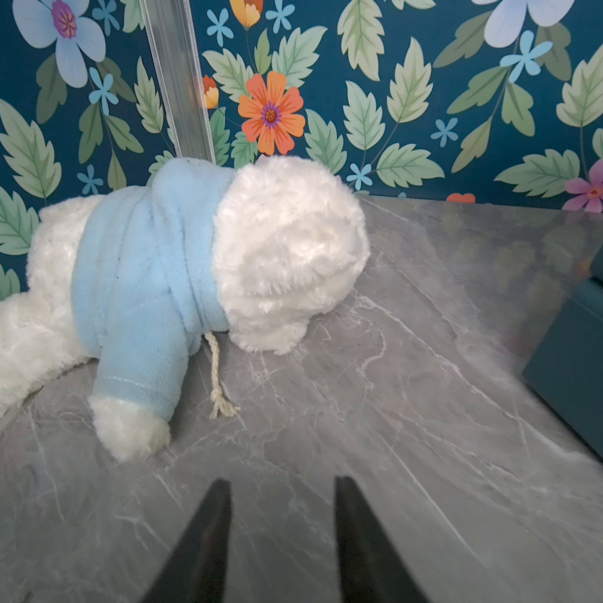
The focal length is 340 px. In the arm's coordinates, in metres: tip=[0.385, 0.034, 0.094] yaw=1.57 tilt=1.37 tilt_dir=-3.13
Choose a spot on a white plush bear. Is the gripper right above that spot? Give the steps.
White plush bear: pixel (188, 292)
Going straight down, the gripper lands at: (296, 586)
Error right in the picture ≈ -0.056 m
Error up in the picture ≈ 0.108 m
Picture right, in the arm's axes = (cos(yaw), sin(yaw)) = (cos(1.57), sin(1.57)) = (0.001, 1.000)
Picture up, in the arm's axes = (-sin(yaw), cos(yaw)) = (-1.000, 0.001)
Move = error right × picture right + error up × picture up = -0.056 × (0.001, 1.000) + 0.108 × (-1.000, 0.001) = (-0.108, -0.056) m
Target = tip + move = (0.385, 0.034) + (-0.108, -0.056) = (0.277, -0.022) m
Distance to move = √((-0.108)² + (-0.056)²) = 0.122 m
Lined up (within 0.02 m)? 0.122 ≥ 0.02, so no
